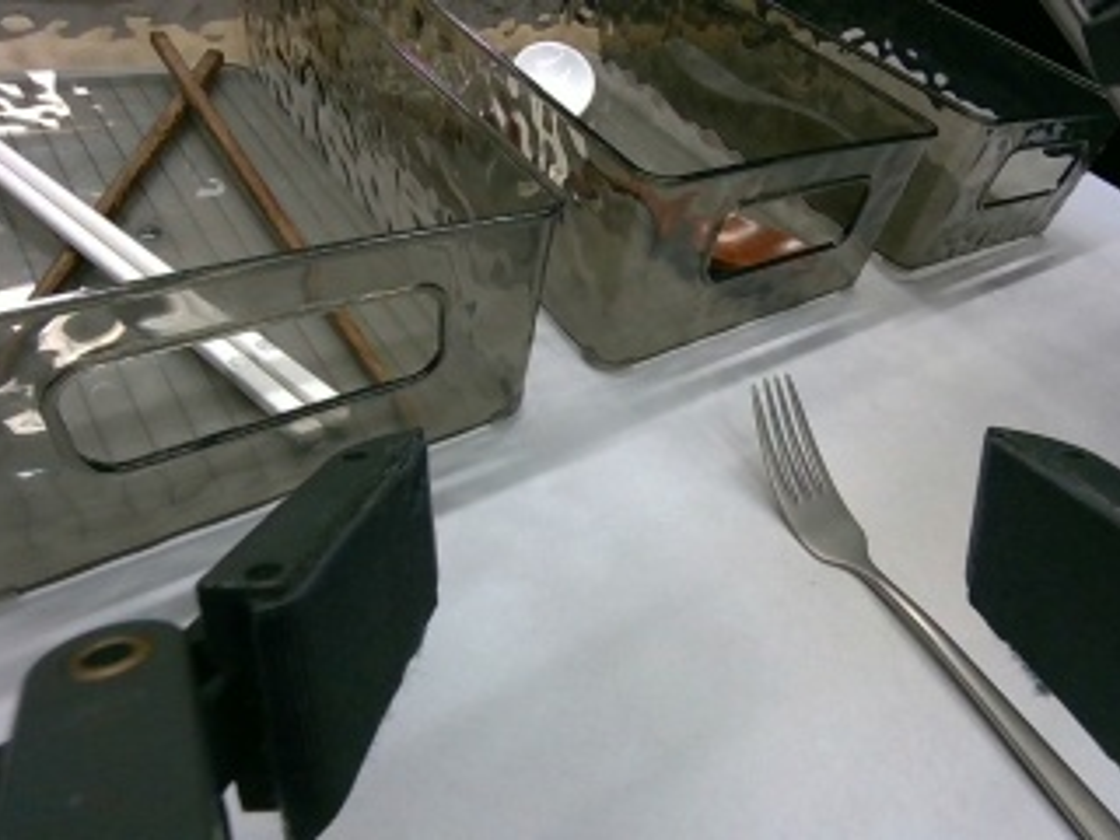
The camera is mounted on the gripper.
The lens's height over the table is 0.18 meters.
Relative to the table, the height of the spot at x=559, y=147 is 0.07 meters.
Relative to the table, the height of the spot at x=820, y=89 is 0.06 meters.
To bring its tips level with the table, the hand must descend 0.09 meters.
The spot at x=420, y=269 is 0.07 meters above the table.
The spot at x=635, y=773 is 0.00 meters above the table.
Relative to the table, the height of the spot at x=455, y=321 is 0.05 meters.
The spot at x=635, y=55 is 0.02 meters above the table.
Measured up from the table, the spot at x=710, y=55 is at 0.05 meters.
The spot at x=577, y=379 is 0.00 meters above the table.
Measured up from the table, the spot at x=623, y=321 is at 0.02 meters.
